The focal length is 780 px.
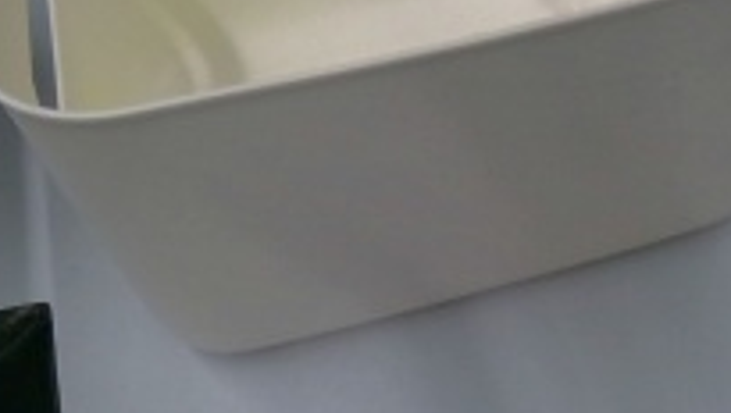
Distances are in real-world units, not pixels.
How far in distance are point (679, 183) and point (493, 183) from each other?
0.077 metres

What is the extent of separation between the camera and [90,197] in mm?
194

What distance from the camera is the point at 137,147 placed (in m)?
0.175

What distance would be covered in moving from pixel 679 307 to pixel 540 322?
54mm

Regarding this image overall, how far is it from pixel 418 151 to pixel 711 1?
0.254ft

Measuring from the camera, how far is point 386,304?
0.278 metres

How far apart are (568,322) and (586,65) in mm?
131

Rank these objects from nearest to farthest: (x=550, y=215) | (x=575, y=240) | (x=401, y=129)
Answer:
(x=401, y=129)
(x=550, y=215)
(x=575, y=240)

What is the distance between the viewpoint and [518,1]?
38.9cm

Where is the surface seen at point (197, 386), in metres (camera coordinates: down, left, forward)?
(0.068, 0.063, 0.286)

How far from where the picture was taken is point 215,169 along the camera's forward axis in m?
0.188

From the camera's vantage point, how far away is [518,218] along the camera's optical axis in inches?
9.91

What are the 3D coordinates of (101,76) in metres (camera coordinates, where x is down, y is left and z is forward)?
(-0.048, 0.098, 0.293)

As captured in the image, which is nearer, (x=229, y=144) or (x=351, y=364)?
(x=229, y=144)

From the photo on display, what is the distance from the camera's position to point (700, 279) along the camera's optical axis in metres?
0.303

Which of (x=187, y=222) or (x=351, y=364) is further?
(x=351, y=364)

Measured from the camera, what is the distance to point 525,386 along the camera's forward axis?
0.921ft

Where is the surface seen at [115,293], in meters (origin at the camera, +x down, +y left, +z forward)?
(0.035, 0.101, 0.310)

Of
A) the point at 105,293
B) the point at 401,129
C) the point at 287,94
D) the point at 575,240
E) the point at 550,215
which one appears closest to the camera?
the point at 287,94

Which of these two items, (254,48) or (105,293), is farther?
(254,48)

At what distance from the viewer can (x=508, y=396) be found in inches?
10.97

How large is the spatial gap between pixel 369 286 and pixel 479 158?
70 mm

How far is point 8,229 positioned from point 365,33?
185 mm
